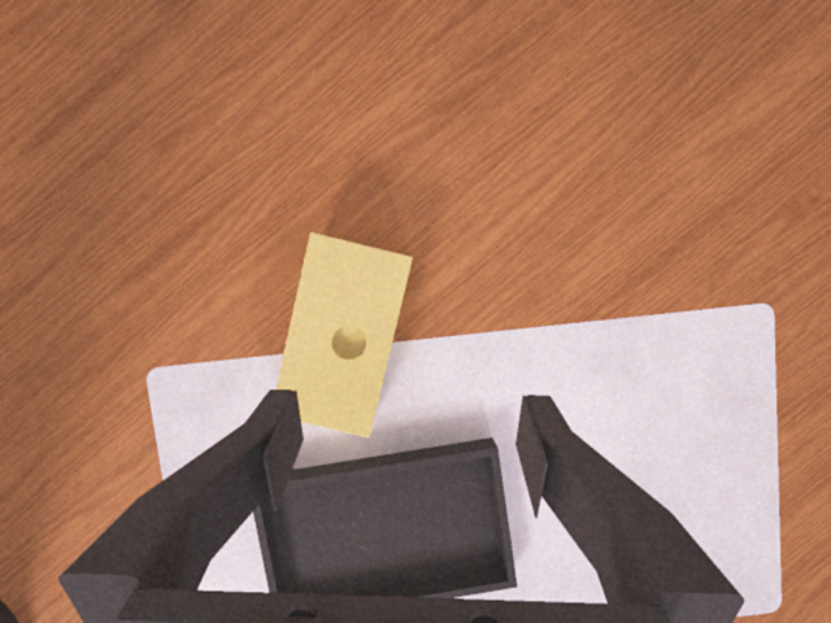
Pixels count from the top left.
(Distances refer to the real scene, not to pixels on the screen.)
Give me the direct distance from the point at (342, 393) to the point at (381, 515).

about 89mm

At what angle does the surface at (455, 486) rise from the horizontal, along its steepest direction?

about 0°

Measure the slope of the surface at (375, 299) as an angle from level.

about 0°

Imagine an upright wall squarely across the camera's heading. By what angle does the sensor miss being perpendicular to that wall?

about 5°

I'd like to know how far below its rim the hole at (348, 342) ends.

about 6mm

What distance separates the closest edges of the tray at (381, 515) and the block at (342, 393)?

about 23mm

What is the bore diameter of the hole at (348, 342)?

about 18mm

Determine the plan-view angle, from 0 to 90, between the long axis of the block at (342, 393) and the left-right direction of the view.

about 76°

